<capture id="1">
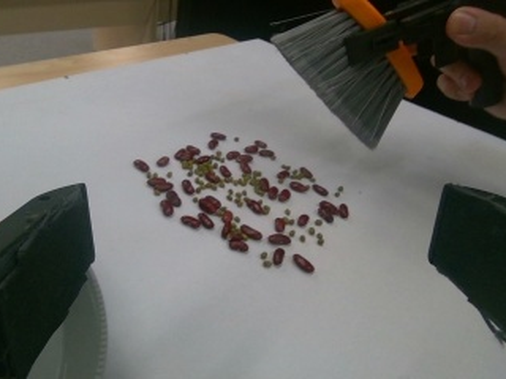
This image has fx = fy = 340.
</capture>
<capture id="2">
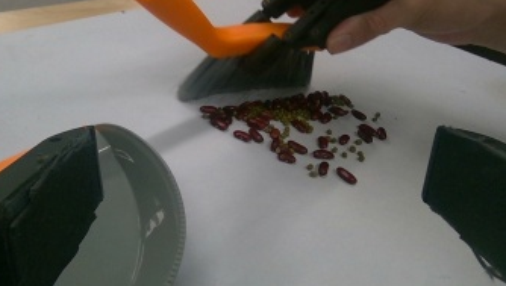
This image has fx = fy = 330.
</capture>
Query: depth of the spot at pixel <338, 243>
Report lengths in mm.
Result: 214 millimeters
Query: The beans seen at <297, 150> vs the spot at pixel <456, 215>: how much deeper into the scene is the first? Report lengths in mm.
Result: 181 millimeters
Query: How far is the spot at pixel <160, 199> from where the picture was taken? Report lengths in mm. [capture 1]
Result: 266 millimeters
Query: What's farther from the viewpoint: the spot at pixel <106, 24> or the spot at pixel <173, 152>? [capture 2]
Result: the spot at pixel <106, 24>
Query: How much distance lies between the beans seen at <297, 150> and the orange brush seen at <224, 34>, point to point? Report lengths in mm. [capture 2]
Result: 108 millimeters
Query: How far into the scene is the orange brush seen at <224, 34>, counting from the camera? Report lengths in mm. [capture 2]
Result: 241 millimeters
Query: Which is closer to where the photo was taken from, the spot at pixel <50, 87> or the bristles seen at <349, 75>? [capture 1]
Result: the bristles seen at <349, 75>
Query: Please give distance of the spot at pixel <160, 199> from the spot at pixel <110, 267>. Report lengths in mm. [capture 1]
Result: 73 millimeters
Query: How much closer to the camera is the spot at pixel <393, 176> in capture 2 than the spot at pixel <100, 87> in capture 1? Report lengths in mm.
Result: 112 millimeters
